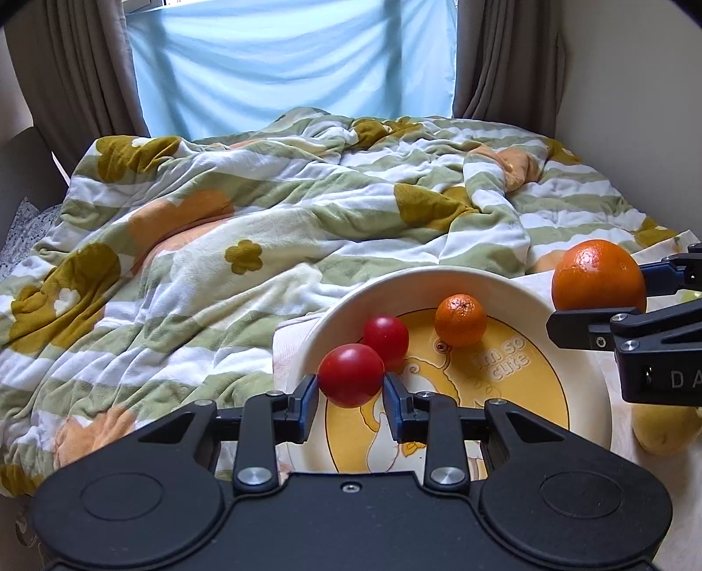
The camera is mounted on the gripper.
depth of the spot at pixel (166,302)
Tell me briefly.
Roughly 47 cm.
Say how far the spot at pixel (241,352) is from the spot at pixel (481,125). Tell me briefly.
~108 cm
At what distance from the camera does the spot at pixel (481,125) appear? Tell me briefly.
I'd say 97 cm.
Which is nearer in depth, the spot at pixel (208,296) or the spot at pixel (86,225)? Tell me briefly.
The spot at pixel (208,296), by the look of it.
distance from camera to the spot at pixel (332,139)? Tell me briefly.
That's 82 cm.
